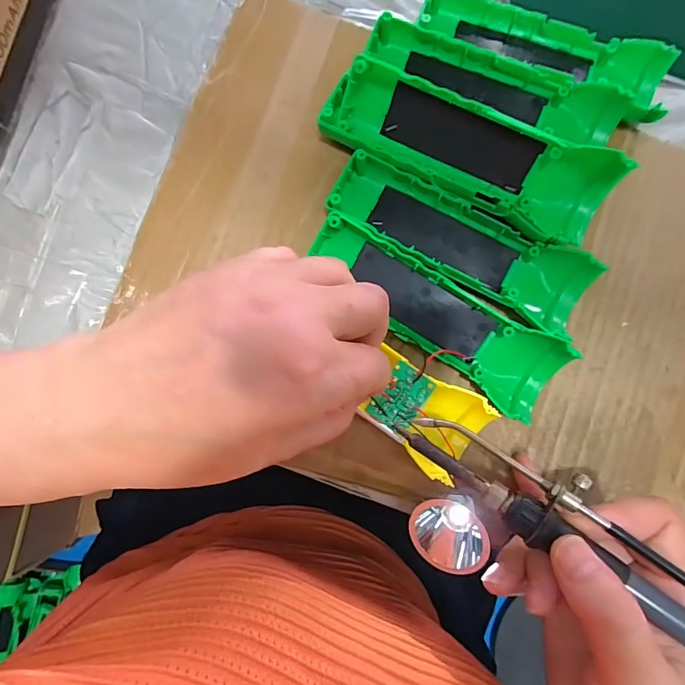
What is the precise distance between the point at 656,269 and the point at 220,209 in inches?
11.14

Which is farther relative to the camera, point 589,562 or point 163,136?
point 163,136

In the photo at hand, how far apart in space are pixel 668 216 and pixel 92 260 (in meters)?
0.373

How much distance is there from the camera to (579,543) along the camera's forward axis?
184 millimetres

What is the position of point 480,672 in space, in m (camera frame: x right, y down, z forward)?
(0.072, 0.172, 0.221)

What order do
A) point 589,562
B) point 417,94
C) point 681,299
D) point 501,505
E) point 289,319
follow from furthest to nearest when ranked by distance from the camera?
1. point 681,299
2. point 417,94
3. point 501,505
4. point 589,562
5. point 289,319

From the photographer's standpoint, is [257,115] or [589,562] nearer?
[589,562]

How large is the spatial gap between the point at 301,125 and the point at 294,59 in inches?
1.76

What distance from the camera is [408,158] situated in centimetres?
25.9

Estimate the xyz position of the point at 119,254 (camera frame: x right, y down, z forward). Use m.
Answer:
(-0.140, -0.055, 0.270)

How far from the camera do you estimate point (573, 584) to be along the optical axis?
0.179 m

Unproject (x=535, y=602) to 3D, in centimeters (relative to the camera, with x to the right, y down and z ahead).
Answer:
(8.9, 11.9, 19.5)

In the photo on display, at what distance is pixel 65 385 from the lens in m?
0.151

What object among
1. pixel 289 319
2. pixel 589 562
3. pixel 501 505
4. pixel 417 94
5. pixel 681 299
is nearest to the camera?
pixel 289 319

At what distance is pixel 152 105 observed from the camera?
28.1cm

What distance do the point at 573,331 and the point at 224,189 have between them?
0.239 m

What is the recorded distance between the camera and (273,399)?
0.143 metres

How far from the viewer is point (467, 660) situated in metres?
0.225

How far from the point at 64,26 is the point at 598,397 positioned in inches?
16.42

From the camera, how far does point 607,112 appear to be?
0.892 ft

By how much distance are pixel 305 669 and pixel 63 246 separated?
26.9 centimetres

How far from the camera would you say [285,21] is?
28.4cm
